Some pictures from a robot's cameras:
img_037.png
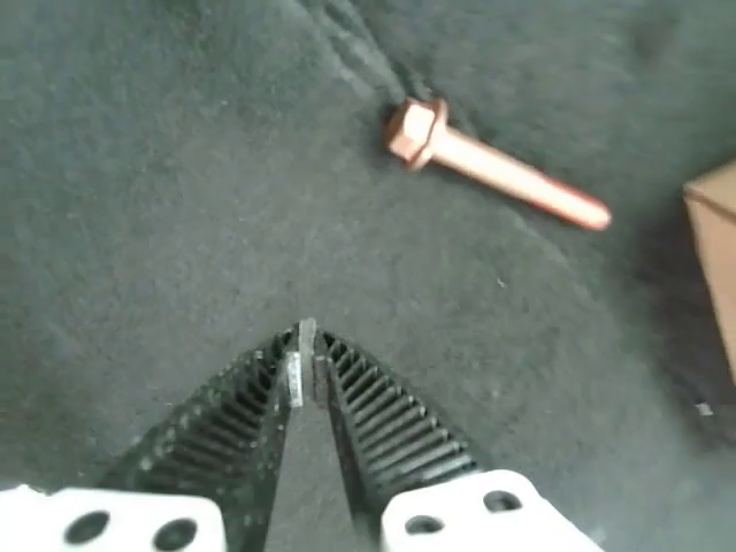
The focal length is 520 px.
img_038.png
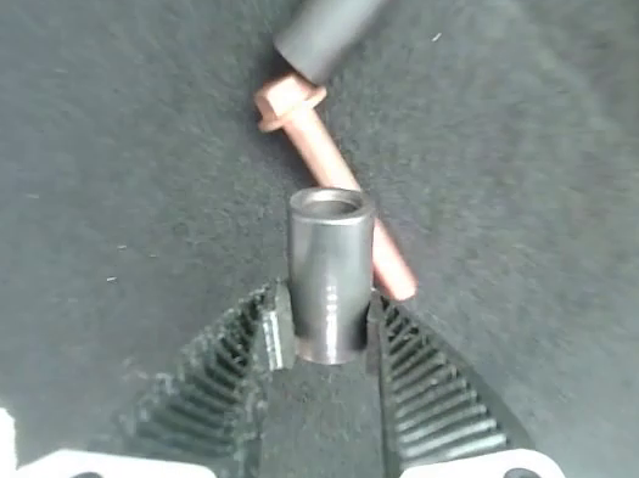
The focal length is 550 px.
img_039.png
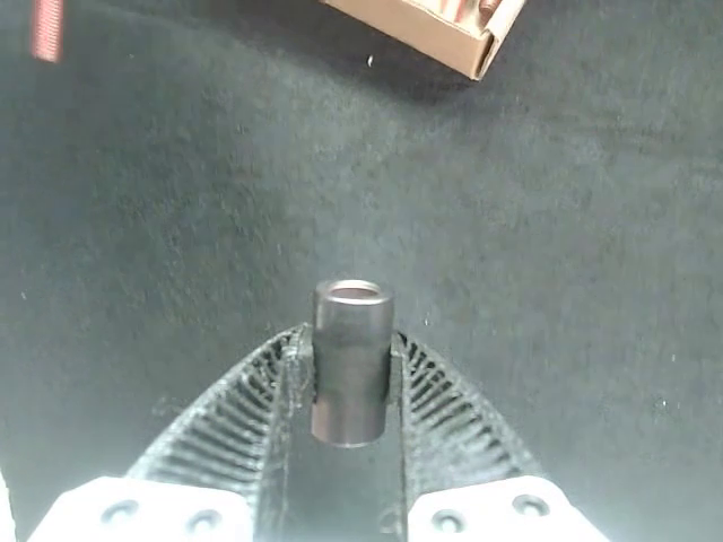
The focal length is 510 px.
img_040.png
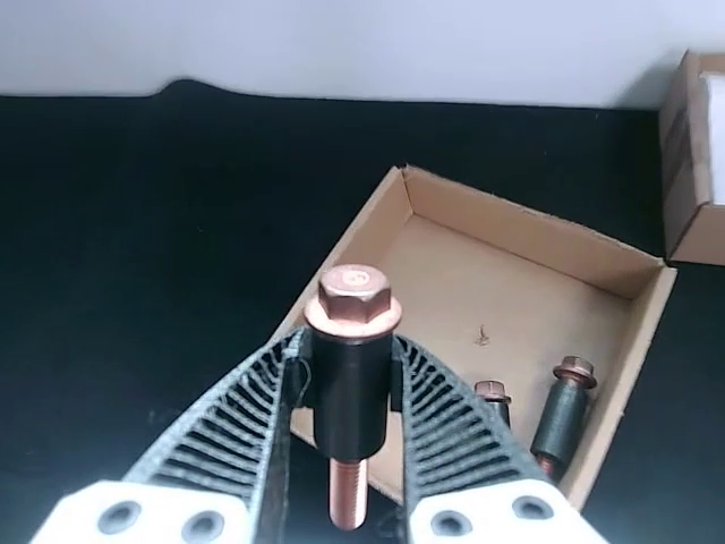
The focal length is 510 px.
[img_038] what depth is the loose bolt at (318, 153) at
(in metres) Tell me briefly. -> It's 0.164 metres away.
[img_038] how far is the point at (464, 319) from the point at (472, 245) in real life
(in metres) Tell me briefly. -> Roughly 0.028 metres.
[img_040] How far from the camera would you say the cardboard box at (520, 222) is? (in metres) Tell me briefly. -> 0.279 metres or so.
